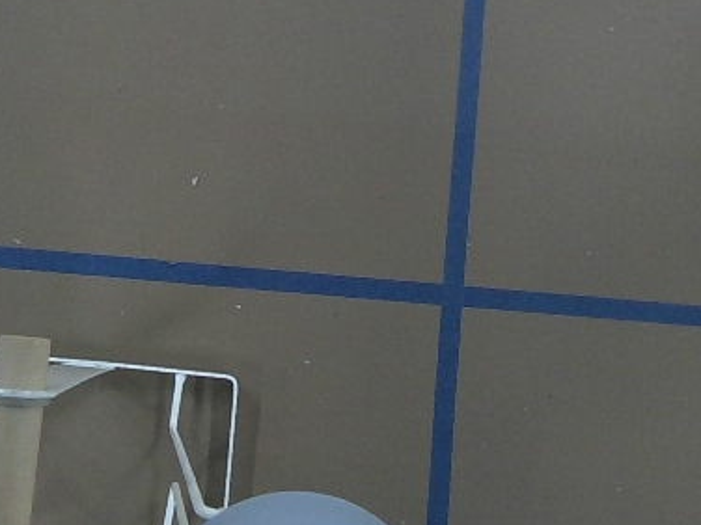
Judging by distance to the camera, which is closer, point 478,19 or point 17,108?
point 17,108

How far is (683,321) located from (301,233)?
18.9cm

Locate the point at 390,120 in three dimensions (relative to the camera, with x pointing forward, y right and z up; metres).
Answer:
(0.423, 0.019, 0.068)

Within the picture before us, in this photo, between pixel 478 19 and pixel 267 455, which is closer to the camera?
pixel 267 455

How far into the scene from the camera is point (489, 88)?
1.416ft

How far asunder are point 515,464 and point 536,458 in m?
0.010

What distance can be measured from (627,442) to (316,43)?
24.2 cm

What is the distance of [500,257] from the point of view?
42.5cm

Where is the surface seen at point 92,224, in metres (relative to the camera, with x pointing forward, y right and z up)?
(0.397, -0.121, 0.018)

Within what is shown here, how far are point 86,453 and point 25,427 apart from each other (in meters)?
0.176

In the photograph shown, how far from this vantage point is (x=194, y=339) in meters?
0.400

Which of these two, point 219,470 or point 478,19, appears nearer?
point 219,470

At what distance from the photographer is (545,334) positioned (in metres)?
0.425

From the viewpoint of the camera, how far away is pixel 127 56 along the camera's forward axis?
1.335ft

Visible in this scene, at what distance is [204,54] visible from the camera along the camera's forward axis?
1.353 ft

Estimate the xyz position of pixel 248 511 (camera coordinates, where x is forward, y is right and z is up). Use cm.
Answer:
(17.4, -2.1, -5.1)

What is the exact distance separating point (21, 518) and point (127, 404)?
0.174m

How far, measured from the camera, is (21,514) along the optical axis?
0.218 meters

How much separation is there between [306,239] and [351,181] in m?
0.035

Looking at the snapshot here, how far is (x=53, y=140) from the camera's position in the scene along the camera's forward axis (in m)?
0.398

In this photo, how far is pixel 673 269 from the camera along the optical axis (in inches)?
17.23
